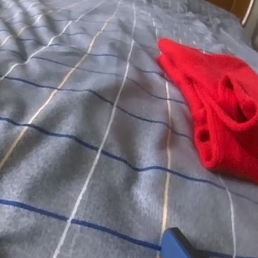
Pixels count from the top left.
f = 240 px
Is the distance from the camera to point <230, 68> smaller than the distance from the camera to the grey checked bed cover at <9, 125>?
Answer:
No.
how much farther is point <57, 72> compared to point <144, 142>
I need it in m.
Answer:
Around 0.033 meters.
Depth estimate for point <0, 212>, please. I need it in m.
Answer:
Around 0.084 meters.
In this picture, how far from the camera is the folded red garment at <247, 125>? I need it in m.
Answer:
Around 0.141 meters.
